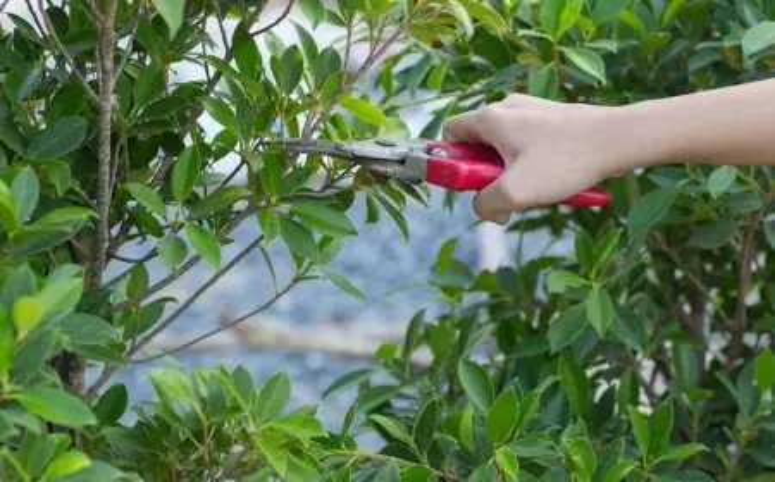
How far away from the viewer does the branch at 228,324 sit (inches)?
57 in
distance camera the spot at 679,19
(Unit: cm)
165 cm
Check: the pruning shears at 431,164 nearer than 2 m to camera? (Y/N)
Y
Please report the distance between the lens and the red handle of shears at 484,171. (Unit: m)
1.28 m
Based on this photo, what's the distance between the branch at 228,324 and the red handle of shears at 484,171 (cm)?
26 cm
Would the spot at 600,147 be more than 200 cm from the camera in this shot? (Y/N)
N
